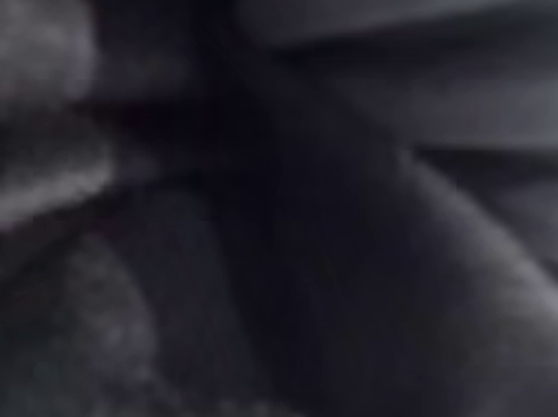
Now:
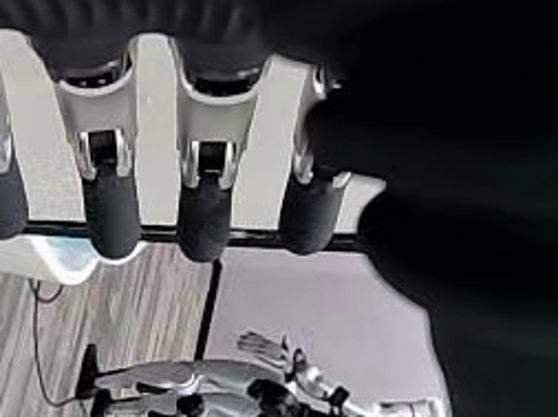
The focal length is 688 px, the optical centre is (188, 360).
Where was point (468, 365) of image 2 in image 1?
on the gripper
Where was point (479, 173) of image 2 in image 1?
on the gripper
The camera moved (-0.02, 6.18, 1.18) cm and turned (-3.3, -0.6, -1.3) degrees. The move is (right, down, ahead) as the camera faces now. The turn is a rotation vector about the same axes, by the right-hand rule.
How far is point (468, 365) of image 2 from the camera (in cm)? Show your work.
Same point in image 1: it moves with the camera, so can't triangulate
Depth by eye ≈ 8.3 cm
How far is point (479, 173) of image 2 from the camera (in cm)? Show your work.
Same point in image 1: it moves with the camera, so can't triangulate
Depth by eye ≈ 6.5 cm
